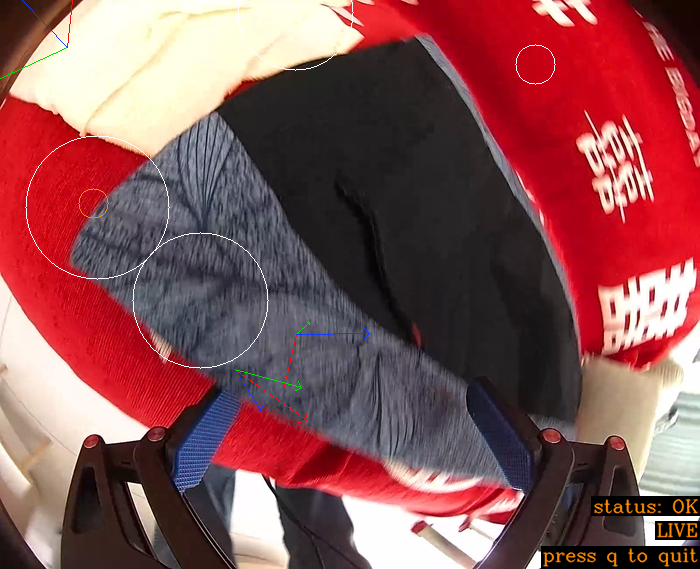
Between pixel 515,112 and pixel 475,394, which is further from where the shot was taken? pixel 515,112
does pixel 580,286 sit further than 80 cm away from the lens Nope
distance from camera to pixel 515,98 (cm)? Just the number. 23.1
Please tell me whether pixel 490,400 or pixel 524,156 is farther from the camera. pixel 524,156
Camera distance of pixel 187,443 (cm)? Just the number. 6.2
